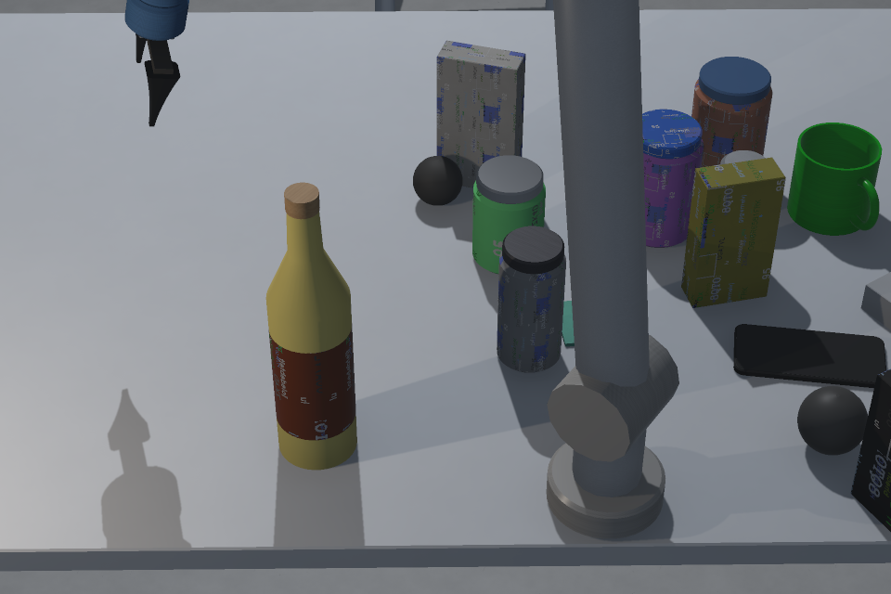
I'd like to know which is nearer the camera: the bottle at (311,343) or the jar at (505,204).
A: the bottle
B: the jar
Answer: A
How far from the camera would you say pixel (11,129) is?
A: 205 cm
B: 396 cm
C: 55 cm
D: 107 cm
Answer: A
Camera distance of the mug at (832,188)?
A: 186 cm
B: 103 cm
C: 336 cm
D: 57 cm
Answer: A
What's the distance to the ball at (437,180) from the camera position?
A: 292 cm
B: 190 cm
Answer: B
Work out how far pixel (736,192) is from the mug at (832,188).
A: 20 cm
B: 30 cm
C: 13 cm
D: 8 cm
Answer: A
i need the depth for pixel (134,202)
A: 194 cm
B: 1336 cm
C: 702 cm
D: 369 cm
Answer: A
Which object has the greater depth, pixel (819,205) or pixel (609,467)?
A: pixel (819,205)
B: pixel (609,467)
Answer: A
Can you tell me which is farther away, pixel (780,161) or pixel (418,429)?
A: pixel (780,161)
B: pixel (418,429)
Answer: A
